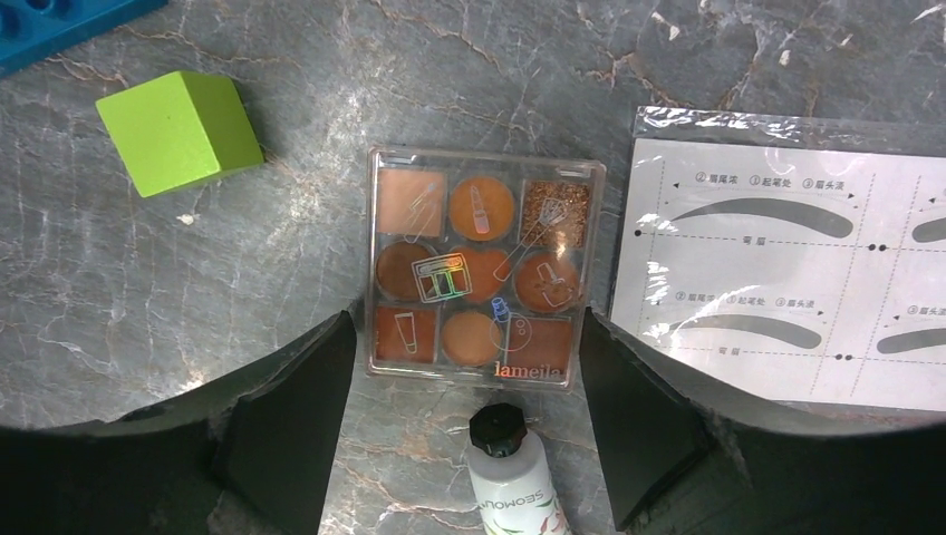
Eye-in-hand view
**Question:** For a close-range photo scan at the same distance, which of the black cap seen at <498, 424> or the eyeshadow palette would take fewer shots to cover completely?
**Answer:** the black cap

**Question:** Would the green cube seen at <175, 119> fit inside a box that only just holds the eyeshadow palette?
**Answer:** yes

**Question:** Suppose a hand passes sideways just in front of the lens, blocking the green cube seen at <175, 119> earlier than the eyeshadow palette. From which side, left or right, did it enter?
**Answer:** left

**Question:** If the arm carries something sideways from the green cube seen at <175, 119> to the eyeshadow palette, which direction does it move across the picture, right or left?
**Answer:** right

**Question:** If y increases upward from the bottom of the image, is the y of the green cube seen at <175, 119> minus the y of the eyeshadow palette positive or negative?
**Answer:** positive

